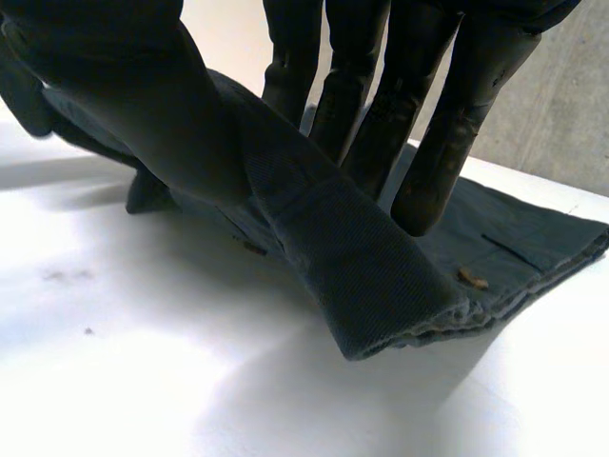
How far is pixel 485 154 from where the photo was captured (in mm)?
679

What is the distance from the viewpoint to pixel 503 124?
25.48 inches

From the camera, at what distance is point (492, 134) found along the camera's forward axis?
26.16 inches

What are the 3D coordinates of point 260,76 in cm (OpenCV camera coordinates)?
(-9.7, -35.4, 89.0)

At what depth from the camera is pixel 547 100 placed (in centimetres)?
59.4

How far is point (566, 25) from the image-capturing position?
557 mm

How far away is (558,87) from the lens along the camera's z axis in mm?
580

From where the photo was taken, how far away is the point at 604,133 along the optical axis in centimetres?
55.3

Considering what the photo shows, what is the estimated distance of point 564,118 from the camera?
22.95 inches

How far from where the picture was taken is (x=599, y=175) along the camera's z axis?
0.568m
